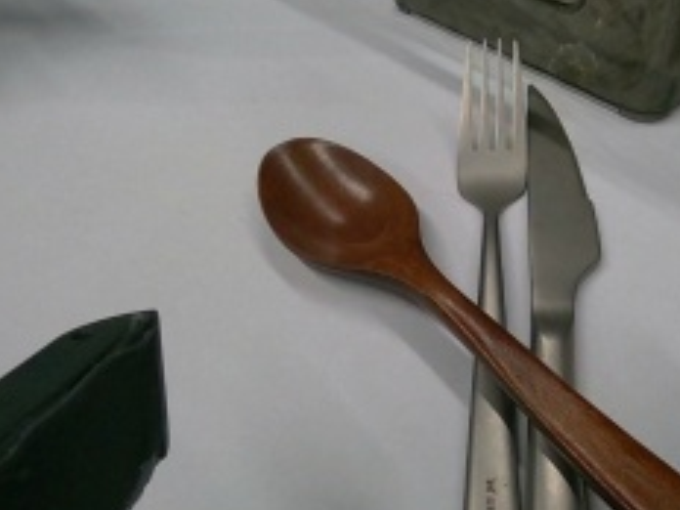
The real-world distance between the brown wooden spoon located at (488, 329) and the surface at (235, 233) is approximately 3.9 in.
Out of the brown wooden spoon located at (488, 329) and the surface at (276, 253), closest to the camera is the brown wooden spoon located at (488, 329).
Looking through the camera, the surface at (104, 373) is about 2.8 in away.
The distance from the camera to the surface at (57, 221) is 9.4 in.
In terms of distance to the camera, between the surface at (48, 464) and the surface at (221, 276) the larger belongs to the surface at (221, 276).
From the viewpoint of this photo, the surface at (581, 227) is 7.3 in away.
